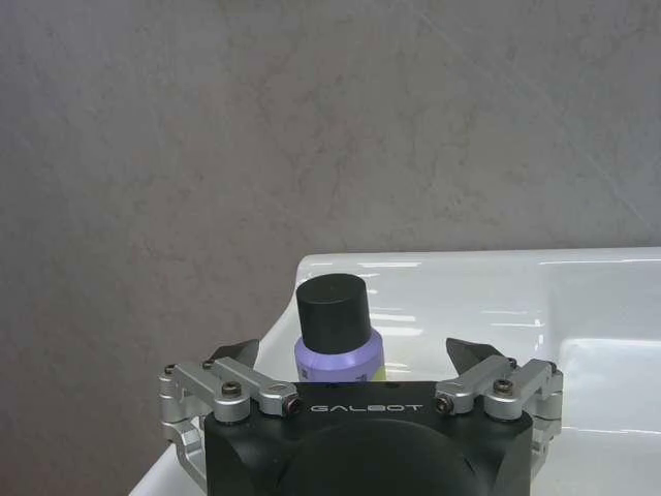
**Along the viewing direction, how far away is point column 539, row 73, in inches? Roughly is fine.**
In camera coordinates, point column 539, row 73 has a depth of 11in.

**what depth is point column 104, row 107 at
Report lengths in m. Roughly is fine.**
Measured from the camera, point column 104, row 107 is 0.41m away.

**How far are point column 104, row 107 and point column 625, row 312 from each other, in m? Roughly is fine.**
The segment joining point column 104, row 107 and point column 625, row 312 has a length of 0.49m.

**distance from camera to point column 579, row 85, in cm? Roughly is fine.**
Point column 579, row 85 sits 28cm from the camera.

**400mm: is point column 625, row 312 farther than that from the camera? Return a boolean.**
False

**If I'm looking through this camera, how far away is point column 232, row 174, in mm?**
Seen from the camera, point column 232, row 174 lies at a depth of 389mm.

